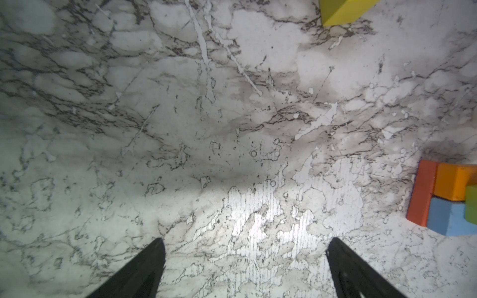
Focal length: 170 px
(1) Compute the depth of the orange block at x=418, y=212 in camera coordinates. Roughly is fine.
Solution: 16cm
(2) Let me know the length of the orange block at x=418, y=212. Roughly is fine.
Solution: 6cm
